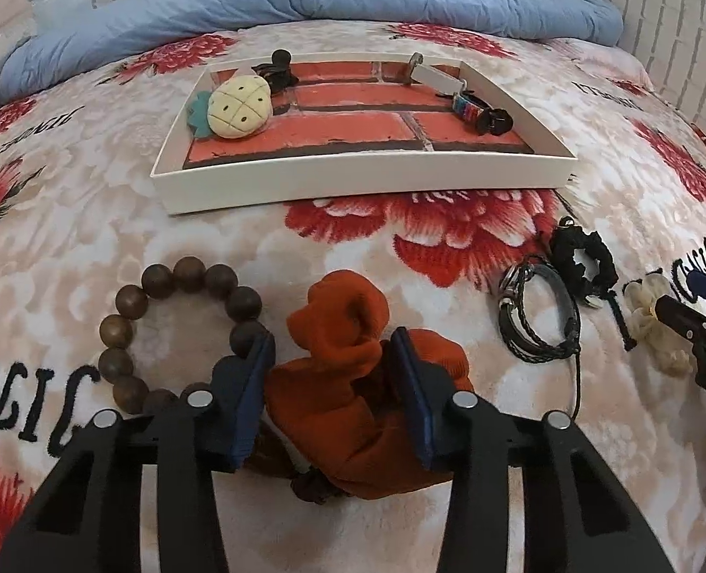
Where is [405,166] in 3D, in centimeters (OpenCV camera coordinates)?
(3.5, -7.6, 19.9)

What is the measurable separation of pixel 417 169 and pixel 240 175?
0.371 feet

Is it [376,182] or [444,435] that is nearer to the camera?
[444,435]

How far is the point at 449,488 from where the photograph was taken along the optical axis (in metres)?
0.118

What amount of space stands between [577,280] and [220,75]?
411 millimetres

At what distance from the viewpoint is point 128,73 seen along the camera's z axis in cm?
40.6

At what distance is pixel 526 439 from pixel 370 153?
0.172 meters

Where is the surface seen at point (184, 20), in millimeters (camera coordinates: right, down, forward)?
(-370, -587, 476)

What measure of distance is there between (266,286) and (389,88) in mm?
289

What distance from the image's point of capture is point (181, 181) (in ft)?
0.570

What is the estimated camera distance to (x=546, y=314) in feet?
0.567

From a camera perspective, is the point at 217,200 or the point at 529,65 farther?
the point at 529,65

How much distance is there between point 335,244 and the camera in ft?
0.634

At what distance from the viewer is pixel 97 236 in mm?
182

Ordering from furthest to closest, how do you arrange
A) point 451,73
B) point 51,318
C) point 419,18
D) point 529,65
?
1. point 419,18
2. point 529,65
3. point 451,73
4. point 51,318

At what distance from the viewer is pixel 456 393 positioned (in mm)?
82

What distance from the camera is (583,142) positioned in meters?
0.300

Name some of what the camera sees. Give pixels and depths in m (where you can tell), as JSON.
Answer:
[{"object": "pineapple plush", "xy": [238, 108], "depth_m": 0.220}, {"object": "brown bead bracelet", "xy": [171, 333]}, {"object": "white tray", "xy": [358, 179], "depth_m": 0.203}, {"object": "orange scrunchie", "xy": [358, 386]}]
